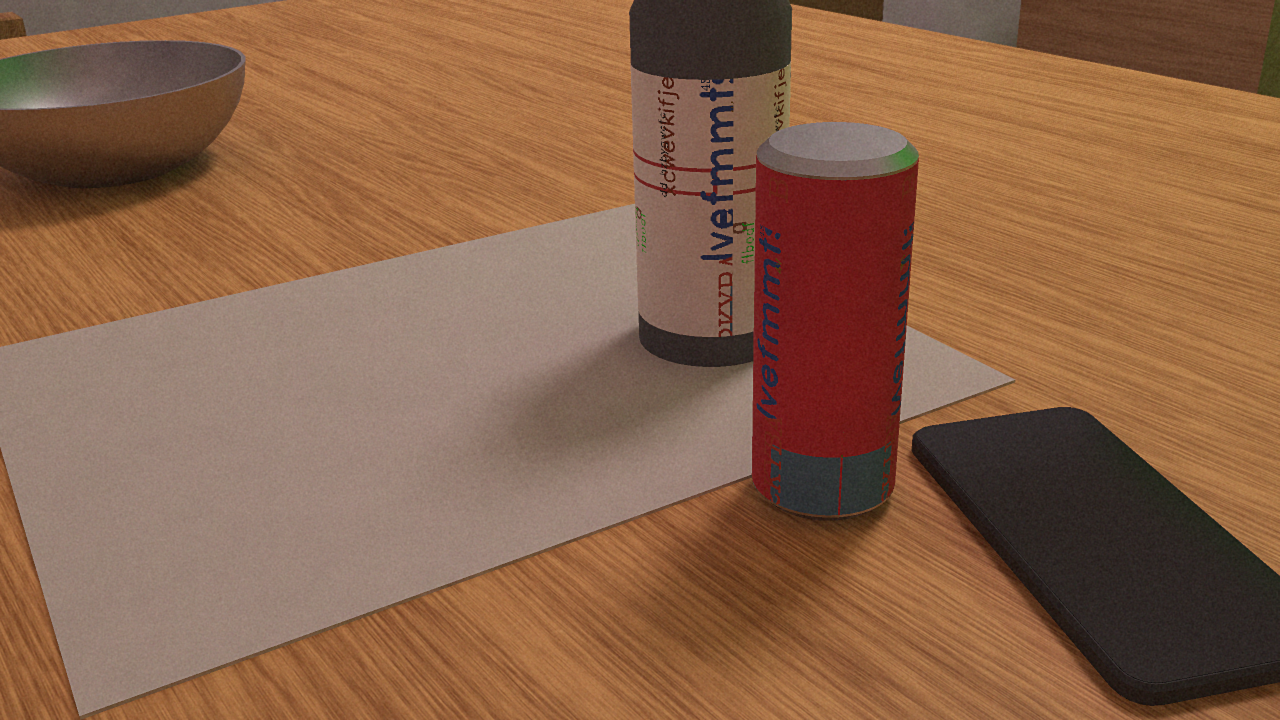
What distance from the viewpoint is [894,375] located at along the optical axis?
430mm

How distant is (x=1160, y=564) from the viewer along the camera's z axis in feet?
1.341

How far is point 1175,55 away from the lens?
8.833 feet

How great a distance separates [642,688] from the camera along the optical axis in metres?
0.374

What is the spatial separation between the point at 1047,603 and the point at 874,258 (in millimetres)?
123

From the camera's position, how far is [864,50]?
3.722 ft

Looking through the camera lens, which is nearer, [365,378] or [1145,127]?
[365,378]

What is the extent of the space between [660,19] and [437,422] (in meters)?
0.189

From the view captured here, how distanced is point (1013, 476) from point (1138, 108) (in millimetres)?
578

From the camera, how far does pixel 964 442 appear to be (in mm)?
483

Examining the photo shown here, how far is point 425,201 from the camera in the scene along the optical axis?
78.6 centimetres

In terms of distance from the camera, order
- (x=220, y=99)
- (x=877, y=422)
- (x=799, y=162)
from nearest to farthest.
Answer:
1. (x=799, y=162)
2. (x=877, y=422)
3. (x=220, y=99)

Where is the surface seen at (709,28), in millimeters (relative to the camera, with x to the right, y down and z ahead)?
(28, -132, 497)

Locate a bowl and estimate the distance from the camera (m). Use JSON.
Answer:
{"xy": [114, 127], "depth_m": 0.769}

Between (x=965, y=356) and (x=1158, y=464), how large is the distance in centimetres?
10.8

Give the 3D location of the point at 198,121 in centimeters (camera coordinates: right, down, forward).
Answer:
(-28.6, -15.5, 80.9)

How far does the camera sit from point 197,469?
494 mm

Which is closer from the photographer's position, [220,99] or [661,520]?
[661,520]
